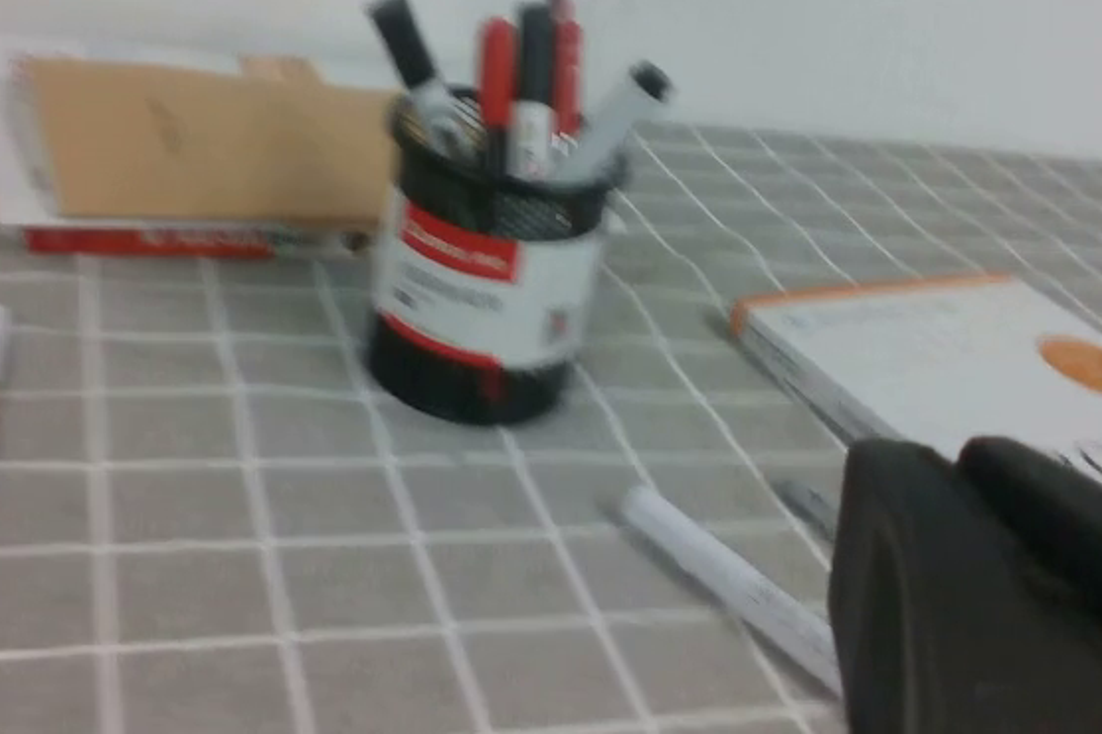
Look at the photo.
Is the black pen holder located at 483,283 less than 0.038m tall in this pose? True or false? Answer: false
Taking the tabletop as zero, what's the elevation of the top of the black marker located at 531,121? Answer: approximately 0.14m
